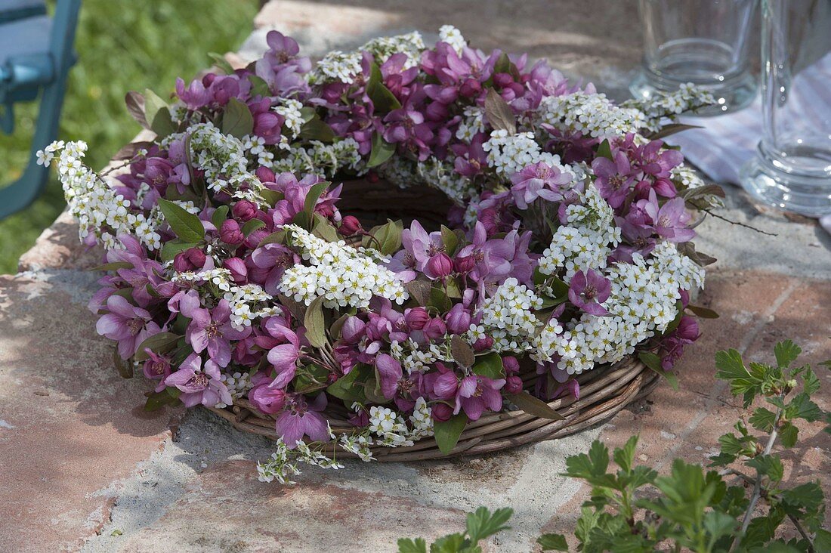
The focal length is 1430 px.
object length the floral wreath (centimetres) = 35.1
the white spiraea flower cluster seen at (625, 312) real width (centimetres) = 4.1
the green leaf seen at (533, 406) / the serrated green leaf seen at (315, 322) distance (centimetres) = 12.3
